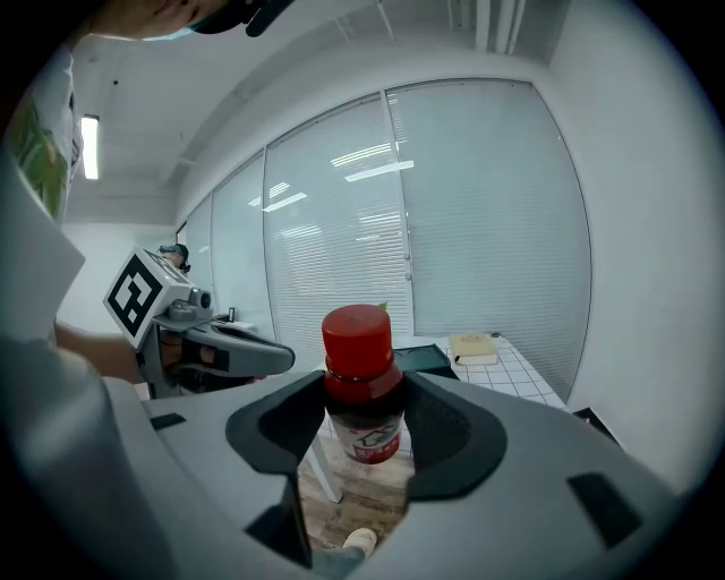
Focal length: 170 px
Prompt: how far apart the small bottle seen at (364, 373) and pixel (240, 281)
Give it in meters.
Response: 1.795 meters

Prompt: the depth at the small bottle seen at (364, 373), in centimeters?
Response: 8.6 centimeters

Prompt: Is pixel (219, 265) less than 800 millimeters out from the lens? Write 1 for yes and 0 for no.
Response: 0

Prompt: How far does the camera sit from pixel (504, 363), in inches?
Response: 19.1 inches

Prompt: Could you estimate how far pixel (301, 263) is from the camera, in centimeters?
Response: 114.2 centimeters

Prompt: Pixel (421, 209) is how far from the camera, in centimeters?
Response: 83.0 centimeters

